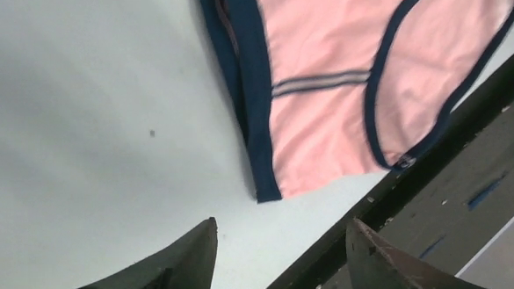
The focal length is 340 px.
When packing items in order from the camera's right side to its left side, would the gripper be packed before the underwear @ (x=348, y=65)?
No
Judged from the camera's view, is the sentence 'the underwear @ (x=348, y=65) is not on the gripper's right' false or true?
False
